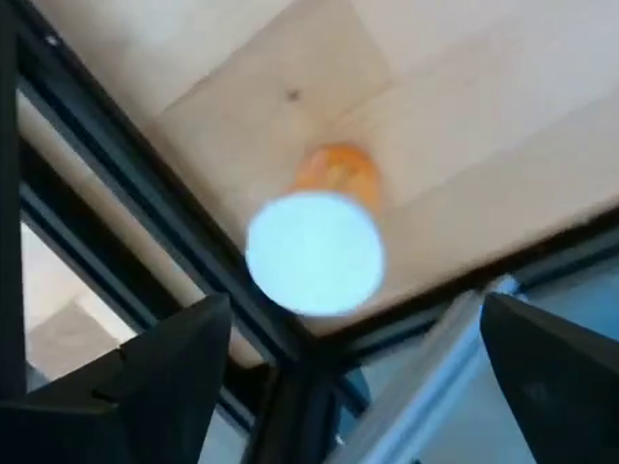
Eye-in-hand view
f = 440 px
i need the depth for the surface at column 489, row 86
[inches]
roughly 6.7 in
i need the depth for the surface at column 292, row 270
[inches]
roughly 5.7 in
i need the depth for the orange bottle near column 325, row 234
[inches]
roughly 5.4 in
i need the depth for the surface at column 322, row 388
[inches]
roughly 9.0 in
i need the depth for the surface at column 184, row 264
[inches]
roughly 8.5 in
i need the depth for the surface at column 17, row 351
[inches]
roughly 4.7 in
